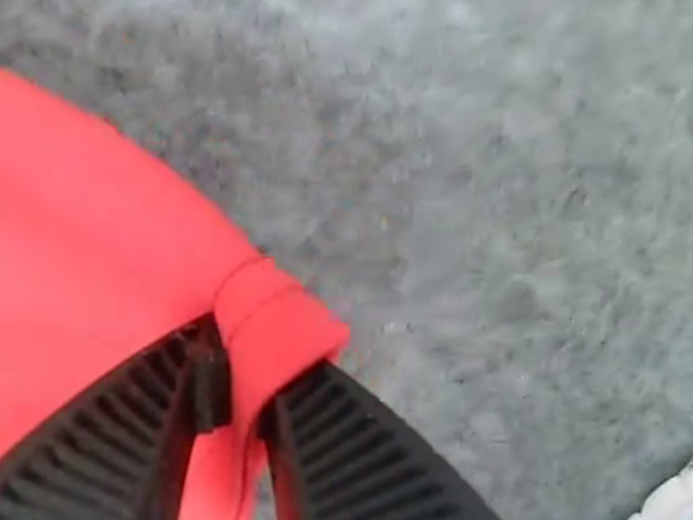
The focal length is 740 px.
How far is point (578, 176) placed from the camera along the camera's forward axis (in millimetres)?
208

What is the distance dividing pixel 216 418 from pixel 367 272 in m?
0.09

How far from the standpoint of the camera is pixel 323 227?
0.646 ft

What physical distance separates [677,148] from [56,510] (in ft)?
0.62

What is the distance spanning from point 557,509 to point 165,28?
6.94 inches

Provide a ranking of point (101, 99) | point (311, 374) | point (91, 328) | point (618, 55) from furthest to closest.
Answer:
point (618, 55), point (101, 99), point (91, 328), point (311, 374)

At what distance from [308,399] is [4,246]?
0.261 feet

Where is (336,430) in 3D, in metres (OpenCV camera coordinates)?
(-0.001, 0.024, 0.106)

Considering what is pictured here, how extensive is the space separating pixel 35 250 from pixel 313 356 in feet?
0.23

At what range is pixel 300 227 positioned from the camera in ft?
0.64

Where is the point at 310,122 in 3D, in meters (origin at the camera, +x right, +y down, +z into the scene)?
(-0.009, -0.036, 0.190)

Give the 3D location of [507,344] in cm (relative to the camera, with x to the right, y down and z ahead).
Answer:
(4.5, 2.4, 21.5)

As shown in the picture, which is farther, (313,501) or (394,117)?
(394,117)

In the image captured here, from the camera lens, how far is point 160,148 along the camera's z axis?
0.604 ft

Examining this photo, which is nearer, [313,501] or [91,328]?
[313,501]

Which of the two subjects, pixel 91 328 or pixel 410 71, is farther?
pixel 410 71

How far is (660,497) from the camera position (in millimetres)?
232

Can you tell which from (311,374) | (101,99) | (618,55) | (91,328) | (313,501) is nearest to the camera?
(313,501)

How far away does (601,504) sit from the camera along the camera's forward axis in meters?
0.23

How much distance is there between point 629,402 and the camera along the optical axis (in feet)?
0.74

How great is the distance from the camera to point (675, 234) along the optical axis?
0.715 feet

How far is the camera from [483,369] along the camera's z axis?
215 millimetres

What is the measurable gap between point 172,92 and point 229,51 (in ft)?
0.06
